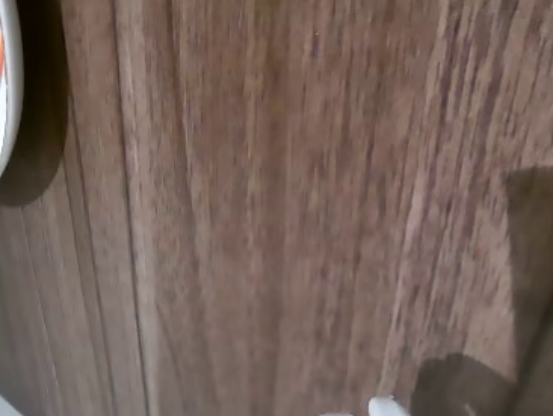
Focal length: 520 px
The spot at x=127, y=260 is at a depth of 0.212 metres.
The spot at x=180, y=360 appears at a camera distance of 0.211 metres.
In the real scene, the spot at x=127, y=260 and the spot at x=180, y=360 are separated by 0.045 metres, point to point.
